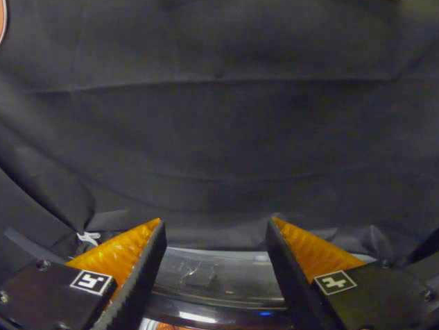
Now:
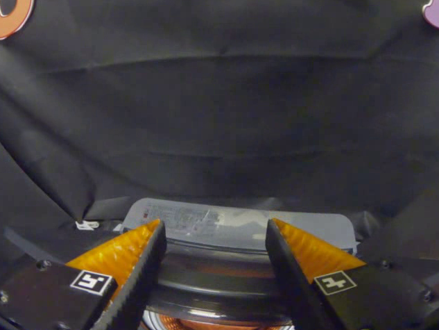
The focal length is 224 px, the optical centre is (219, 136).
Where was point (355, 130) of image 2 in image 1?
[368, 154]
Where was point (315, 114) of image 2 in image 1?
[325, 139]
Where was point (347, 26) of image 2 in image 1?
[370, 42]
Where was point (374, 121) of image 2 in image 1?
[389, 143]
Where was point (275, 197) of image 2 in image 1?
[279, 213]
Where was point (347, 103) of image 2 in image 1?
[362, 127]
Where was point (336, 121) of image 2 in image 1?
[348, 146]
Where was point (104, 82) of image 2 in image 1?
[89, 105]
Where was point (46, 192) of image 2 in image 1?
[46, 206]
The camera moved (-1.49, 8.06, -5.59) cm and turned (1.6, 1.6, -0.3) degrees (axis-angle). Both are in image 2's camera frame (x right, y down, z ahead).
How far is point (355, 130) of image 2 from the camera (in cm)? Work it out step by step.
In image 1: (368, 154)
Lens distortion: too large to triangulate
Depth by eye ≈ 51.5 cm
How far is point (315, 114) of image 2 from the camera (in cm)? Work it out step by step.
In image 1: (325, 139)
Lens distortion: too large to triangulate
Depth by eye ≈ 48.8 cm
